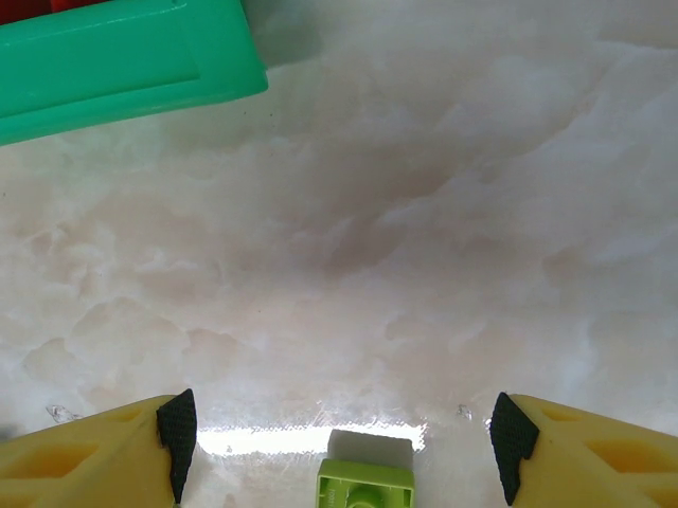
Report the horizontal and vertical correction that brings the gripper in line with the green bin at (117, 64). (in centimeters)
5.7 centimeters to the left, 7.1 centimeters up
Estimate the distance from the fingertips to the lime brick at (366, 485). (in centimeters)
~6.2 centimeters
How much does the wrist need to advance for the fingertips to be even with the green bin at (117, 64)? (in centimeters)
~4.7 centimeters
